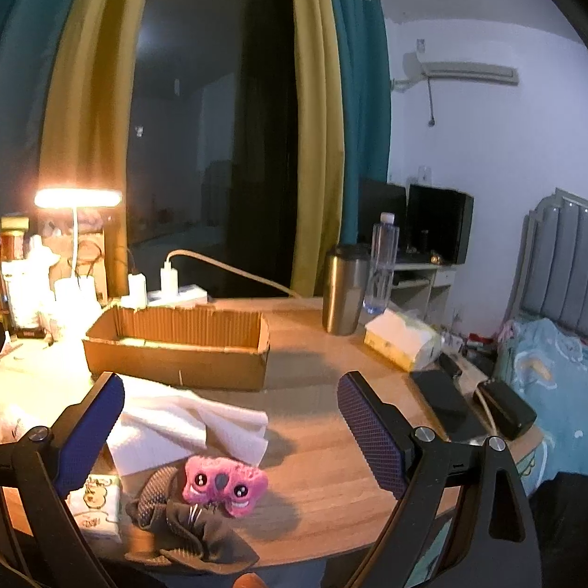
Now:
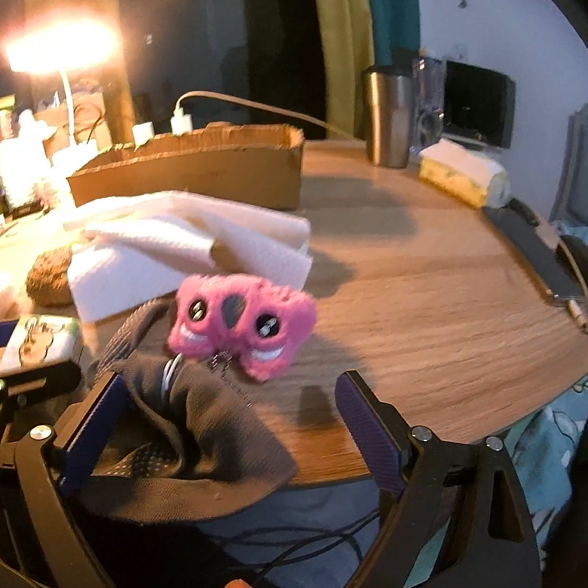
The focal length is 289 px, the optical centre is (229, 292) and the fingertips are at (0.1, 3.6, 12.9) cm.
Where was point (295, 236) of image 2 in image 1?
[258, 426]
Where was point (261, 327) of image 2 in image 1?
[237, 491]
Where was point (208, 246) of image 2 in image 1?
[204, 437]
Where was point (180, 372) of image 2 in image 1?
[198, 513]
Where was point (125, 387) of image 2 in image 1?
[168, 518]
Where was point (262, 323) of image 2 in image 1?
[238, 489]
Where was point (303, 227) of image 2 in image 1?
[263, 419]
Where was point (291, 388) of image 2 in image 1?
[253, 520]
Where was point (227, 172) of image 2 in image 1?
[213, 364]
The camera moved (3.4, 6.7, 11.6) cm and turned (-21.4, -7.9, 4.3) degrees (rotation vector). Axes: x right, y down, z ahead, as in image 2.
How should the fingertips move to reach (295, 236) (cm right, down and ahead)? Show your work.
Same point in image 1: (258, 426)
Lens distortion: too large to triangulate
Depth by eye ≈ 20.2 cm
Right of the camera = (x - centre x) * depth / focal length = (295 - 229) * 20.2 / 289 = 4.6 cm
Down from the camera = (y - centre y) * depth / focal length = (236 - 292) * 20.2 / 289 = -3.9 cm
From the fingertips = (right, down, depth) - fingertips = (4.6, -3.9, 20.2) - (0.1, 3.6, 12.9) = (4.5, -7.5, 7.3) cm
Would the fingertips close on that exact spot? no
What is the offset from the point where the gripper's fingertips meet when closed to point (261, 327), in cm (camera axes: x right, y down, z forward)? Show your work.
Same point in image 1: (237, 491)
Lens distortion: too large to triangulate
Depth by eye ≈ 13.5 cm
Right of the camera = (x - centre x) * depth / focal length = (261 - 229) * 13.5 / 289 = 1.5 cm
Down from the camera = (y - centre y) * depth / focal length = (327 - 292) * 13.5 / 289 = 1.6 cm
From the fingertips = (right, down, depth) - fingertips = (1.5, 1.6, 13.5) - (0.1, 3.6, 12.9) = (1.4, -2.0, 0.6) cm
Would the fingertips close on that exact spot? maybe
